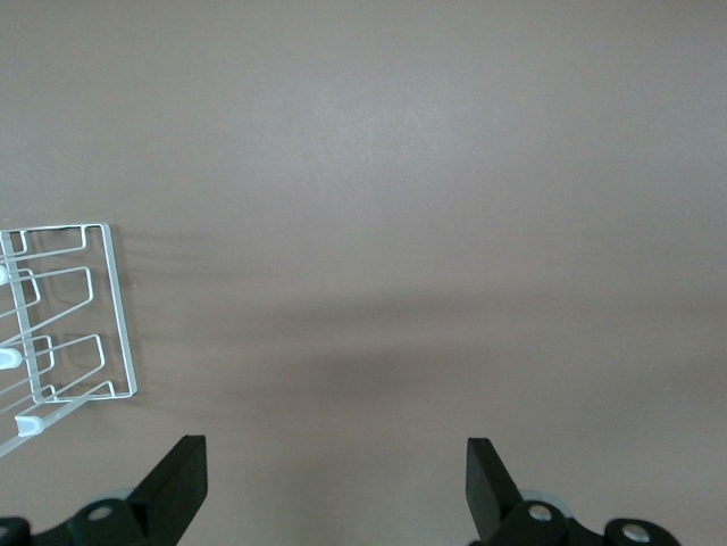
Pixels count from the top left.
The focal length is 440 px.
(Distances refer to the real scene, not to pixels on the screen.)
d(point (325, 241), point (359, 507)) = 0.372 metres.
range to point (136, 208) = 0.542 metres.
distance from point (645, 81) to point (55, 276) = 0.757 metres.
true distance point (352, 44) to point (136, 208) = 0.327 metres.
